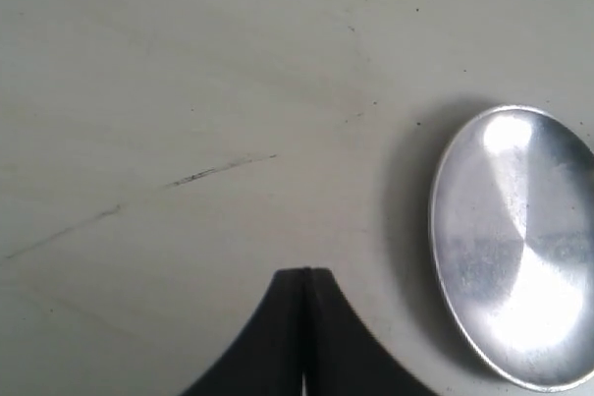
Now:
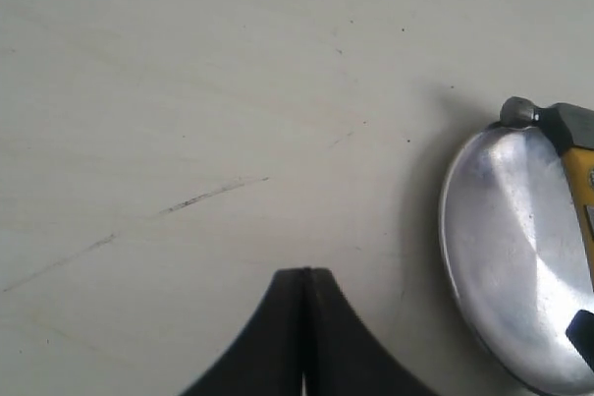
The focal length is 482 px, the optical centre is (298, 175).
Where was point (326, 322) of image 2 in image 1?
on the gripper
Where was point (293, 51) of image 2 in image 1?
[304, 26]
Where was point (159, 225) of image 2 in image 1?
[164, 198]
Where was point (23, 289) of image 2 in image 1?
[26, 256]
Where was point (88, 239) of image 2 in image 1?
[93, 209]
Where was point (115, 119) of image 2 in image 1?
[123, 87]
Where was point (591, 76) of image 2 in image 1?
[590, 70]
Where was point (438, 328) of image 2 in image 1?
[424, 310]
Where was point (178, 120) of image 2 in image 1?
[186, 92]
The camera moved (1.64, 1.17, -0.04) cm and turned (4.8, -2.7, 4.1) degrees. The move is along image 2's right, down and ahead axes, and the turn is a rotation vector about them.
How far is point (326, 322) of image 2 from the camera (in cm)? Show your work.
Match in image 1: it moves with the camera, so can't triangulate
Depth by eye ≈ 8.9 cm
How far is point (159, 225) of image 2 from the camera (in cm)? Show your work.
Match in image 1: (164, 198)
Lens distortion: small
Corrected for the turn = (164, 198) rotated by (-4.8, 2.7, -4.1) degrees = (191, 247)
Disparity in x = 191 − 159 = 32 px
Pixels from centre = 191 − 298 = -107 px
Depth = (focal length × move right − pixels from centre × move ahead) / disparity = (482 × 1.64 − (-107) × (-0.04)) / 32 = (790.48 − 4.28) / 32 = 786.2 / 32 = 24.6 cm
